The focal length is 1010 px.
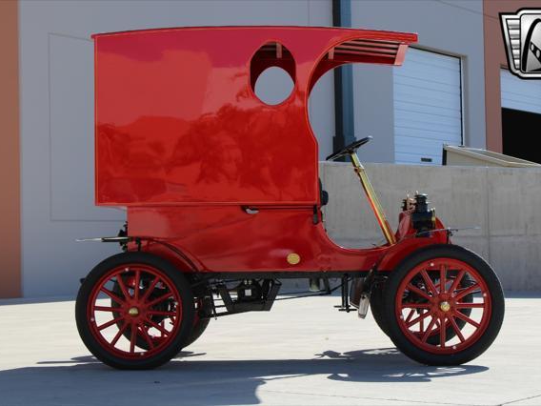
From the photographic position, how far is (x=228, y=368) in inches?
242

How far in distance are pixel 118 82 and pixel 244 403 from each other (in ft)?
7.54

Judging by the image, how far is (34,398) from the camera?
5.00 meters

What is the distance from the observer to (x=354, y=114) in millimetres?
18686

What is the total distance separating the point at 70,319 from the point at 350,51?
4622 millimetres

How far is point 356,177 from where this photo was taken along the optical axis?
44.8 ft

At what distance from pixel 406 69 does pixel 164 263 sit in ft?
49.5

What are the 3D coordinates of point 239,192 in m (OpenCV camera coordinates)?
(-0.19, -0.06, 6.11)

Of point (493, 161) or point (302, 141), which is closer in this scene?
point (302, 141)

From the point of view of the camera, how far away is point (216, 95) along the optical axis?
6.09 metres

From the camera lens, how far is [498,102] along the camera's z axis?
2246 centimetres

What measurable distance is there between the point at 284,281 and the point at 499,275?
3392 mm

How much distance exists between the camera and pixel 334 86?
59.5 feet

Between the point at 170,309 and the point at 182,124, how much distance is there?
3.75ft

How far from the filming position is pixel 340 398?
486cm

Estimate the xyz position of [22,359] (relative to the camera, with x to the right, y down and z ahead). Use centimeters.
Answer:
(-166, 105, 680)

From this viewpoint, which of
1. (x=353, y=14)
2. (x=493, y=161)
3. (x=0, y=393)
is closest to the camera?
(x=0, y=393)

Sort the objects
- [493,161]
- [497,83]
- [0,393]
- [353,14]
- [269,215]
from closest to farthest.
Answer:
[0,393], [269,215], [493,161], [353,14], [497,83]

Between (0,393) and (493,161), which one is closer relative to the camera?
(0,393)

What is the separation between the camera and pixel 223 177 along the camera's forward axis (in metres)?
6.11

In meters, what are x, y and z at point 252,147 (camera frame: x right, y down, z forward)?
(-0.11, -0.34, 6.11)

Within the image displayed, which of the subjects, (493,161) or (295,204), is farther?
(493,161)

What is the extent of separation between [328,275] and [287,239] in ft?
1.10
